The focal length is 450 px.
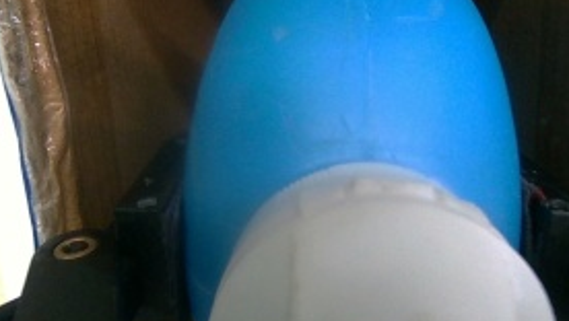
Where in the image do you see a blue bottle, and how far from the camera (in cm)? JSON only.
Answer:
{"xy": [351, 70], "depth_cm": 7.1}

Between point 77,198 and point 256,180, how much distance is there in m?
0.027

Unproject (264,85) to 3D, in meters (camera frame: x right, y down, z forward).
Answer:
(-0.003, -0.012, 0.073)

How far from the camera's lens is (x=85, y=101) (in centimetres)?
8.2

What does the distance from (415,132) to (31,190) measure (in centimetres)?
6.2

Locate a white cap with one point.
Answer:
(382, 287)

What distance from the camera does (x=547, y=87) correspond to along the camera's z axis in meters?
0.077

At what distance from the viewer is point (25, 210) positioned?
0.266 meters

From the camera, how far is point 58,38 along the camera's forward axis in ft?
0.241

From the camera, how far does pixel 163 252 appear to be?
0.242 ft

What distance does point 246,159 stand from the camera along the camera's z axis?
0.073 m

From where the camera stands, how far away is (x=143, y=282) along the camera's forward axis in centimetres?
7.6

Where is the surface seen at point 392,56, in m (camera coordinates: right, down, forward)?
(0.018, -0.017, 0.072)

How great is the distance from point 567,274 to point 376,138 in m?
0.039

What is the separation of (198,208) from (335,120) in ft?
0.093

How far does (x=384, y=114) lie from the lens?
7.0 centimetres
